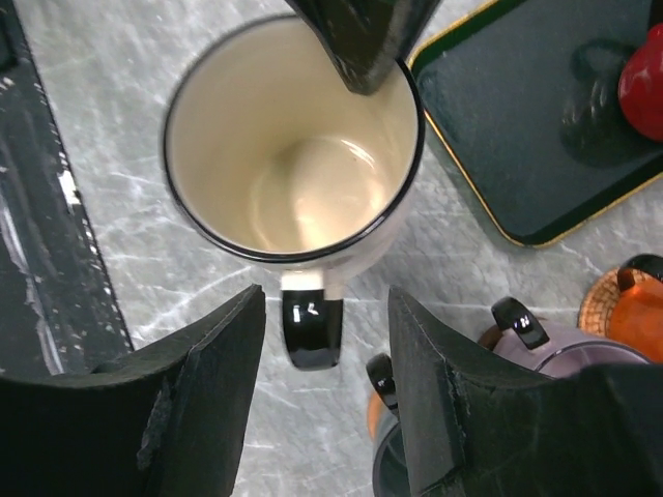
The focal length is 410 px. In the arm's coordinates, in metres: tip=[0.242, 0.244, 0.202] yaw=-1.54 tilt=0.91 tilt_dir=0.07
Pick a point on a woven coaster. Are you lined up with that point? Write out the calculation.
Woven coaster: pixel (597, 308)
Where the gripper would land, going straight down: (324, 296)
Offset right in the image ≈ 0.200 m
Offset up in the image ≈ -0.025 m
Image right, in the arm's axes = (cos(yaw), sin(yaw)) = (cos(-1.54), sin(-1.54)) = (0.031, -1.000)
Image up, in the arm's axes = (-sin(yaw), cos(yaw)) = (1.000, 0.031)
Move = offset right · image right + offset up · image up = 0.200 · (0.031, -1.000) + (-0.025) · (1.000, 0.031) = (-0.019, -0.201) m
New position = tip + move = (0.242, 0.244) + (-0.019, -0.201) = (0.223, 0.043) m
Distance to move = √((-0.019)² + (-0.201)²) = 0.202 m
Lined up (within 0.02 m)? 0.202 ≥ 0.02, so no
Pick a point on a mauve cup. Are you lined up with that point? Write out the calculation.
Mauve cup: pixel (555, 351)
Where the gripper would land, going straight down: (324, 296)
Offset right in the image ≈ 0.128 m
Offset up in the image ≈ -0.041 m
Image right, in the arm's axes = (cos(yaw), sin(yaw)) = (cos(-1.54), sin(-1.54)) = (0.031, -1.000)
Image up, in the arm's axes = (-sin(yaw), cos(yaw)) = (1.000, 0.031)
Move = offset right · image right + offset up · image up = 0.128 · (0.031, -1.000) + (-0.041) · (1.000, 0.031) = (-0.037, -0.129) m
New position = tip + move = (0.242, 0.244) + (-0.037, -0.129) = (0.205, 0.115) m
Distance to move = √((-0.037)² + (-0.129)²) = 0.134 m
Lined up (within 0.02 m)? 0.134 ≥ 0.02, so no
